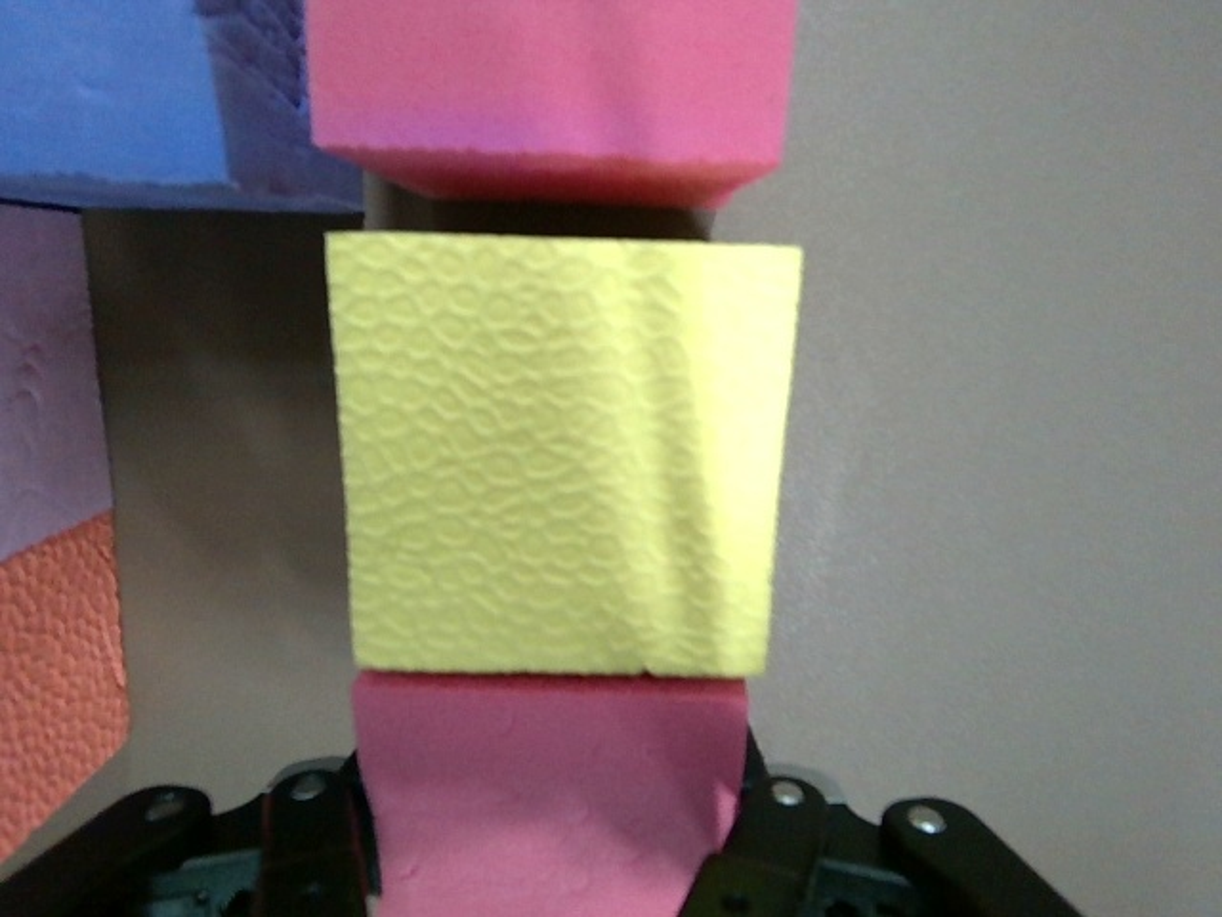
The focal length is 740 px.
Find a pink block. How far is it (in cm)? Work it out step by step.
Position in the image: (531, 797)
Endpoints: (371, 794), (736, 794)
Apparent size = 736 − 371 = 365 px
True size ≈ 5.4 cm
Depth = focal length × true size ÷ apparent size = 740 × 5.4 ÷ 365 = 10.9 cm
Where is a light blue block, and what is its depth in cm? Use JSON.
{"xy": [138, 104], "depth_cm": 8.7}
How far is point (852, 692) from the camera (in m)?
0.172
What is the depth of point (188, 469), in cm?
15.9
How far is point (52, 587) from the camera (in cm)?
14.5
